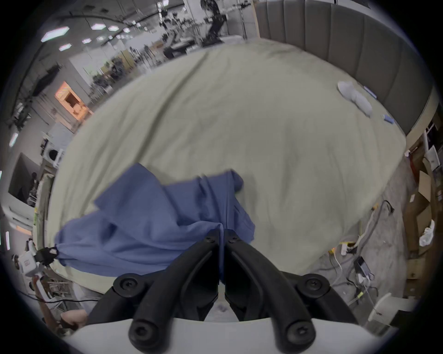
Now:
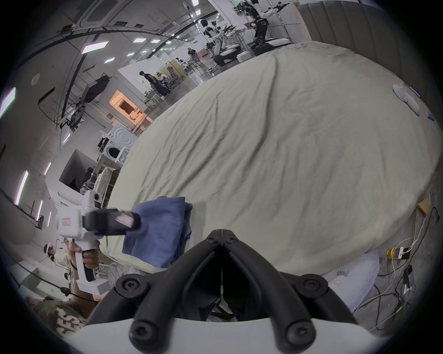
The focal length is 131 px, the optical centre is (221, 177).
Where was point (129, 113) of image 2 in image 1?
[73, 107]
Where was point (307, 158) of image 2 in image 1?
[172, 180]
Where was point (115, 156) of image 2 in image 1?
[54, 159]
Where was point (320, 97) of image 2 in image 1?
[223, 96]
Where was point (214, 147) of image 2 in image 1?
[107, 163]
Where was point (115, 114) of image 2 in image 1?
[59, 109]
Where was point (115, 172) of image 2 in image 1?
[53, 178]
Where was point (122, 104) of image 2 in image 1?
[68, 97]
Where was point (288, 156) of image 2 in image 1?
[155, 178]
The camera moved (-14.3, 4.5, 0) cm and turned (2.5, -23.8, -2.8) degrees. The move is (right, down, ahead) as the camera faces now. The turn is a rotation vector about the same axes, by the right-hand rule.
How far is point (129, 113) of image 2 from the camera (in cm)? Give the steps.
Match in image 1: (73, 107)
Lens distortion: too large to triangulate
Depth: about 588.0 cm
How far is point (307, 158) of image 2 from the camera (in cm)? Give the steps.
Match in image 1: (172, 180)
Lens distortion: too large to triangulate
Depth: about 19.8 cm
